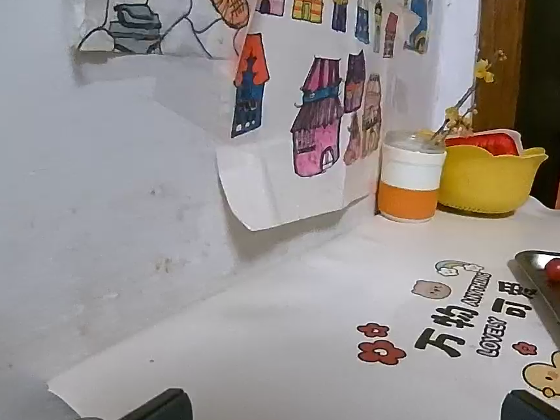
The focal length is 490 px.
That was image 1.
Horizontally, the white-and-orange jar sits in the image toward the right.
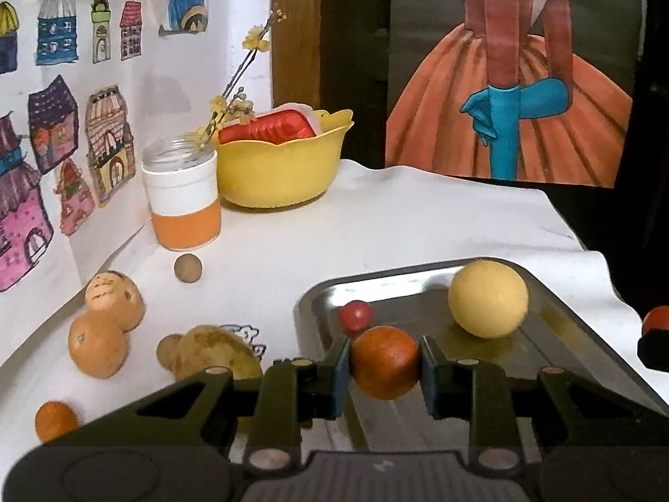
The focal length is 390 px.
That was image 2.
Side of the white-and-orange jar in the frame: left.
